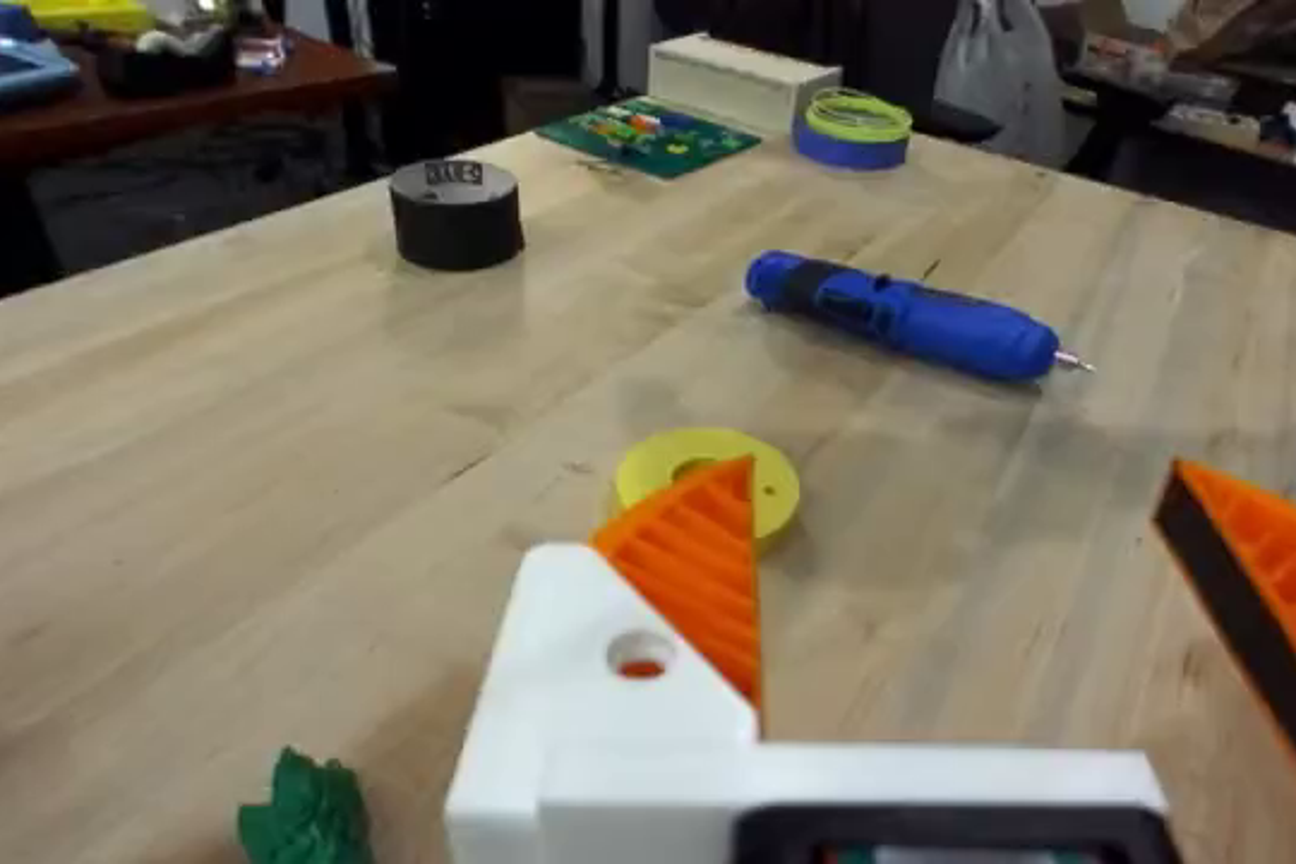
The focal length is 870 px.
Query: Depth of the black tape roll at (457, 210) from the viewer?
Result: Somewhere near 22.7 in.
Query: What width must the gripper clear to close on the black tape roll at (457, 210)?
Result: Just about 3.2 in.
